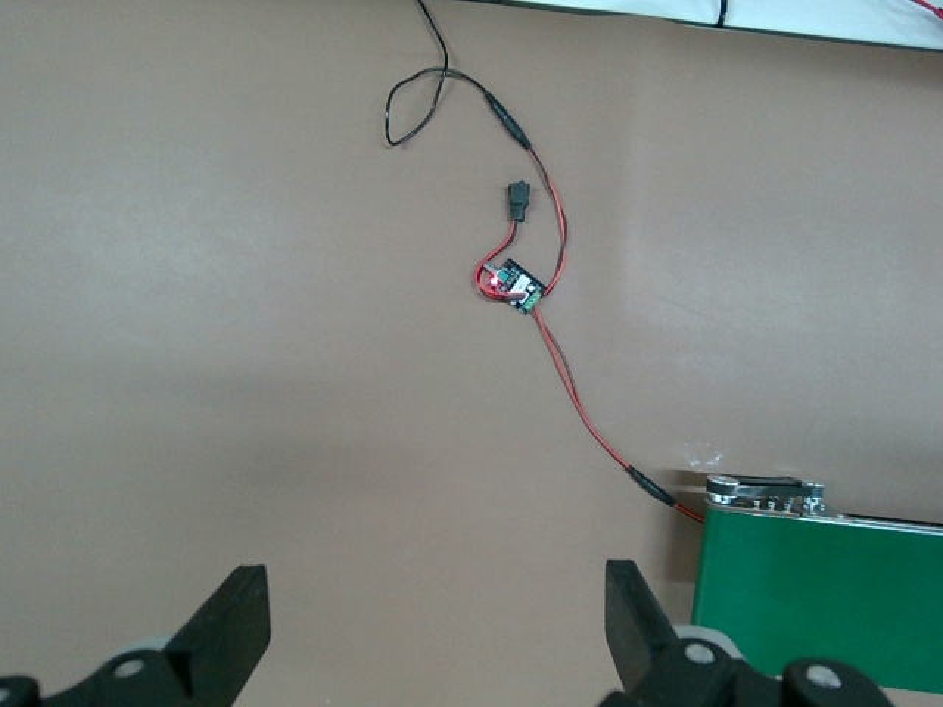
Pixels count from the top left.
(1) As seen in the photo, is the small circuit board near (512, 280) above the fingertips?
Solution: Yes
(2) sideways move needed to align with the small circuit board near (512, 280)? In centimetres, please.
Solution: Right by 4.5 centimetres
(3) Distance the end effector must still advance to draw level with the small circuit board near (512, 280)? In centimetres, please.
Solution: 41.1 centimetres
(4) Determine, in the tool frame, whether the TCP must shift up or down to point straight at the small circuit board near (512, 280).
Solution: Up
